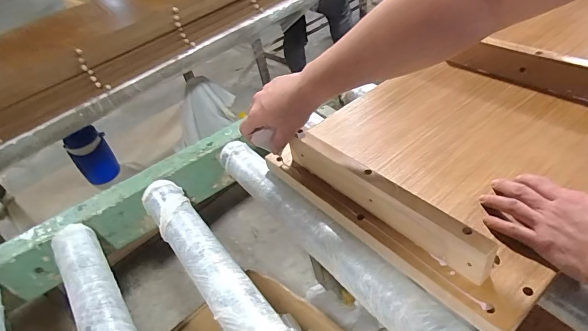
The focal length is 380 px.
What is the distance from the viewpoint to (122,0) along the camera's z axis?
1.117 meters

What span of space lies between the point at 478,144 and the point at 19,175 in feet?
6.503

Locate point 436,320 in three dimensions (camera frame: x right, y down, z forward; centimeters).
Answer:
(15.2, 16.5, 41.0)

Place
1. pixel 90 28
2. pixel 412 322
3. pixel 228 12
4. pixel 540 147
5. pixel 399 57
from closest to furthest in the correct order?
pixel 399 57, pixel 412 322, pixel 540 147, pixel 90 28, pixel 228 12

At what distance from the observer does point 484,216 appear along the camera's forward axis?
1.536 ft

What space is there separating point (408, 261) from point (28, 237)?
0.577 meters

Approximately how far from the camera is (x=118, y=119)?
2123mm

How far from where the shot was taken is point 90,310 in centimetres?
48.3

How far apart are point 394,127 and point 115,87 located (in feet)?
2.429

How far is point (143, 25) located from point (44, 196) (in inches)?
38.02

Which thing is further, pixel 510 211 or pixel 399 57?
pixel 510 211

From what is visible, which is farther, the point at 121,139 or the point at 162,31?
the point at 121,139

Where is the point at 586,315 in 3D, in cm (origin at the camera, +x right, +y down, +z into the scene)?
(31.1, 15.9, 40.8)

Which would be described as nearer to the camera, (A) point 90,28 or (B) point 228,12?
(A) point 90,28

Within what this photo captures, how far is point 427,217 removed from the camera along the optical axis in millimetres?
415

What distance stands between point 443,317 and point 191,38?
97.2cm

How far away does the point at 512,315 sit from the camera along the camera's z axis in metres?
0.378

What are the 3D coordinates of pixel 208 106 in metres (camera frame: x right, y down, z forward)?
(-0.323, -0.225, 1.461)

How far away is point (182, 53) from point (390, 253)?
2.844 feet

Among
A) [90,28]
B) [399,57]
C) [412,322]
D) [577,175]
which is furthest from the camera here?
[90,28]

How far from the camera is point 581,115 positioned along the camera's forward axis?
1.883 ft

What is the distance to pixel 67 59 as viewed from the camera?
0.882 metres

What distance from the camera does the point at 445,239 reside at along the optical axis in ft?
1.335
